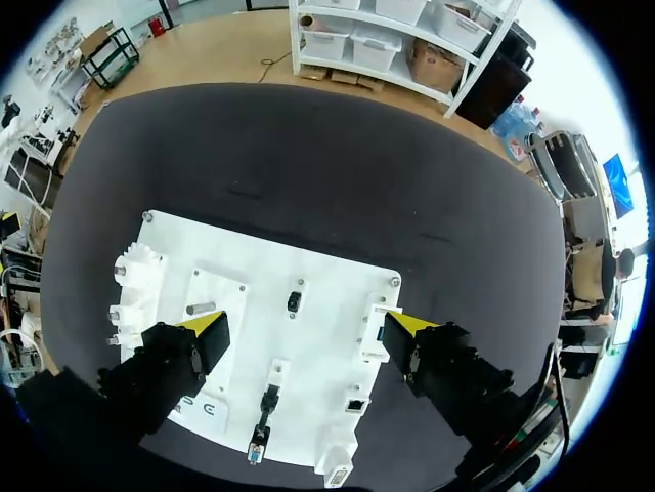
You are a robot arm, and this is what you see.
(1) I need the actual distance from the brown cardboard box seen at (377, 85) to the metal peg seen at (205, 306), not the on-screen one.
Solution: 1.424 meters
